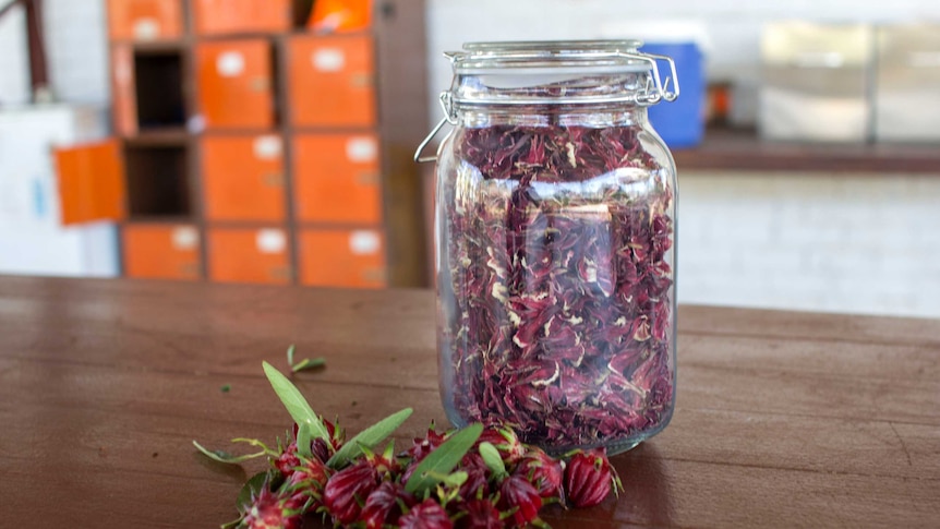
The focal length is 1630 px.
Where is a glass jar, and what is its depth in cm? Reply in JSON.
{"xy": [556, 243], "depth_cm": 79.7}
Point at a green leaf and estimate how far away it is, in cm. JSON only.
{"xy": [369, 439], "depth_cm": 79.0}
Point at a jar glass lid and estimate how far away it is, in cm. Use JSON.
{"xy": [557, 73], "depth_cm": 80.0}
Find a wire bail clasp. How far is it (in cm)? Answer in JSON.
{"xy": [437, 128], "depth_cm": 88.4}
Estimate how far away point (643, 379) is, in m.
0.828
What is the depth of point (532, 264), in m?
0.797
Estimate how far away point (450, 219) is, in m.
0.841
